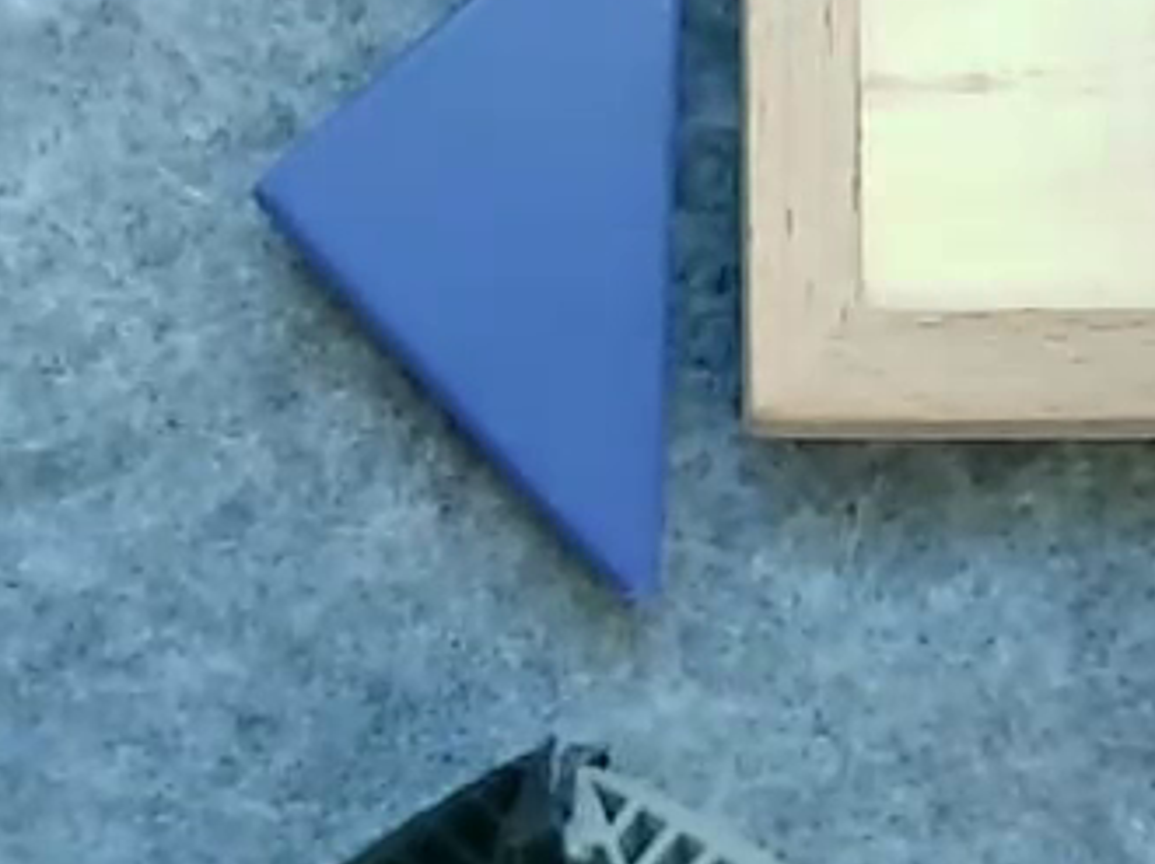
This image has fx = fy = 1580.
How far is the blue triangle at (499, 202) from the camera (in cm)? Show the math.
Actual size ≈ 3.3 cm
Edge pixels: (257, 195), (669, 208)
Apparent size = √((669 − 257)² + (208 − 195)²) = 412 px
Depth = focal length × actual size / apparent size = 1580 × 3.3 / 412 = 12.7 cm
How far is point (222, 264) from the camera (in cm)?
13.6
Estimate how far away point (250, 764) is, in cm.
13.3
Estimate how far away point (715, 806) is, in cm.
13.3
